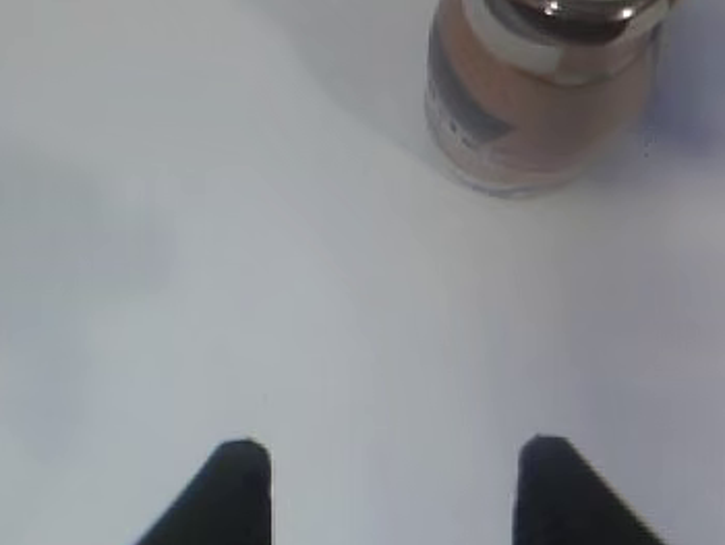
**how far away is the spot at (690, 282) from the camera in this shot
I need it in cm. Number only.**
31.7

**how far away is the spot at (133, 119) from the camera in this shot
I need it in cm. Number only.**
33.0

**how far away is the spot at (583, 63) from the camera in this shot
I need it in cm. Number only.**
20.4

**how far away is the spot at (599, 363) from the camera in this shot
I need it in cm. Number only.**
31.6

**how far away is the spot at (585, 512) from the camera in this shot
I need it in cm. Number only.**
9.9

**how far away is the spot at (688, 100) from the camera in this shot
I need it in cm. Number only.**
32.2

